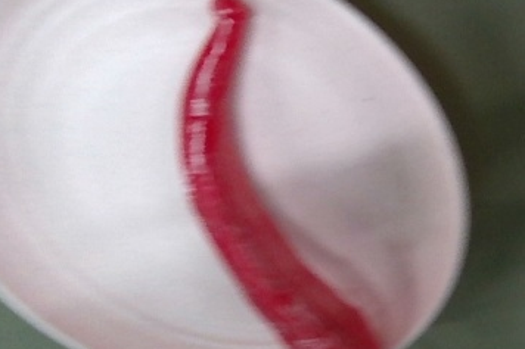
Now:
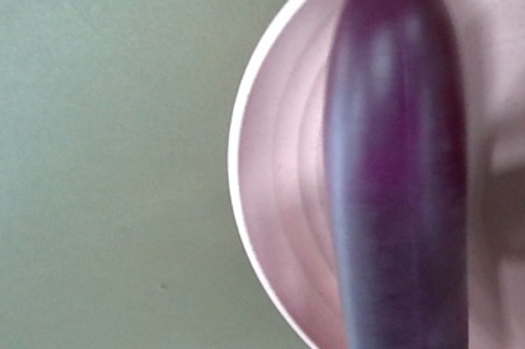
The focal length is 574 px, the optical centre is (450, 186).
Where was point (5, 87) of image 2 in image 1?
out of view
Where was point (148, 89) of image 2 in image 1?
out of view
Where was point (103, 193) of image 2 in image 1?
out of view
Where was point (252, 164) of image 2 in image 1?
out of view
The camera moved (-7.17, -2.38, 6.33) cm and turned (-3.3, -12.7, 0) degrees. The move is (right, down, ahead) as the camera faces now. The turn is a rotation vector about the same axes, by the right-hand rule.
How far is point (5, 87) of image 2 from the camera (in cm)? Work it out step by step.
In image 1: out of view, so can't triangulate
Estimated depth ≈ 20.6 cm
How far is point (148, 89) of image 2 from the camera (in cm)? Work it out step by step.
In image 1: out of view, so can't triangulate
Estimated depth ≈ 19.3 cm
